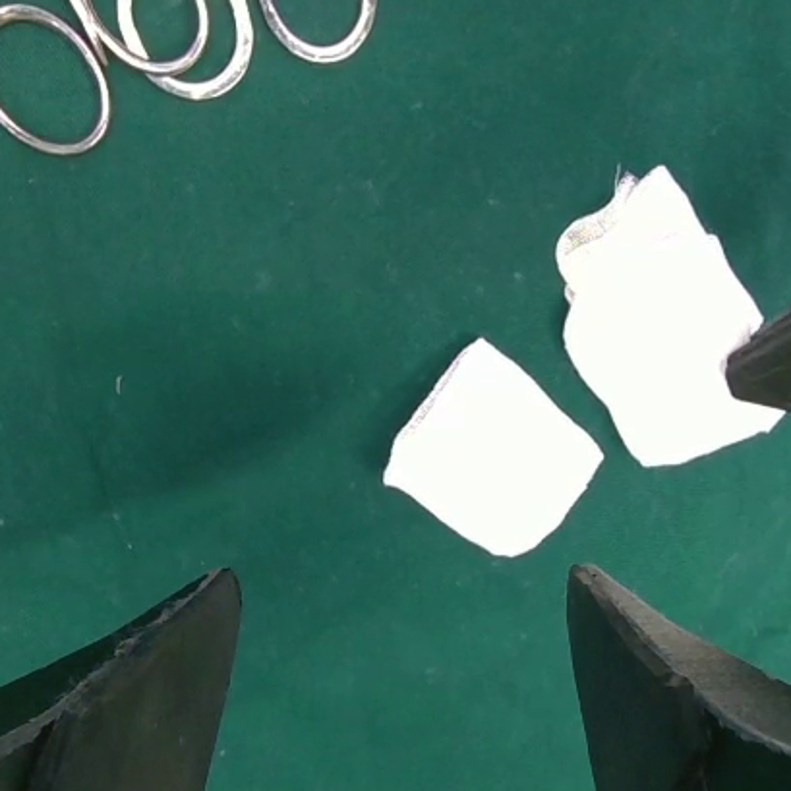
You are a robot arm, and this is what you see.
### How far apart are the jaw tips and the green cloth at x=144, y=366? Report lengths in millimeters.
83 mm

